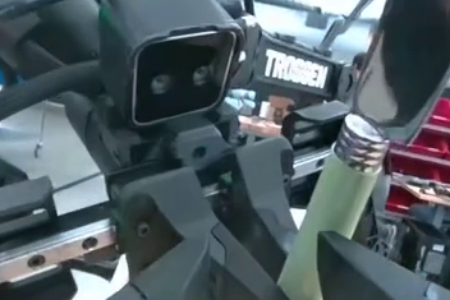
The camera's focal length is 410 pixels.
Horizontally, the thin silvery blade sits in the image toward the right.
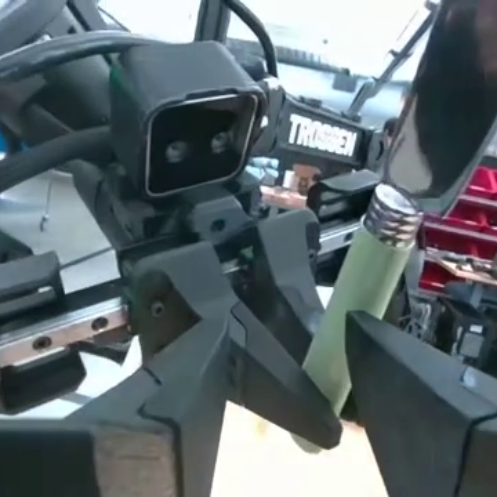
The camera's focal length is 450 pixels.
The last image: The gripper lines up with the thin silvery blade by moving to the right.
